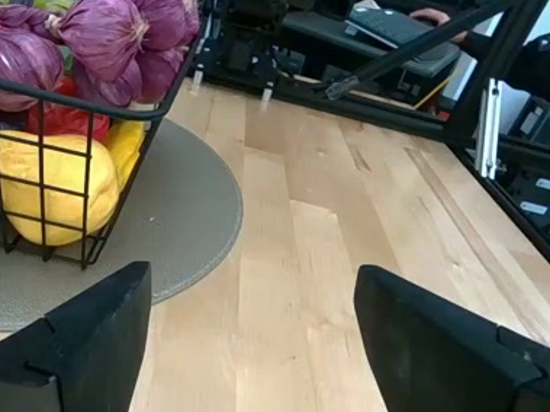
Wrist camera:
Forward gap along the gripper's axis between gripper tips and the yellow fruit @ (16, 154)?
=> 177 millimetres
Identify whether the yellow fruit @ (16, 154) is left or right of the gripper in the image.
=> left
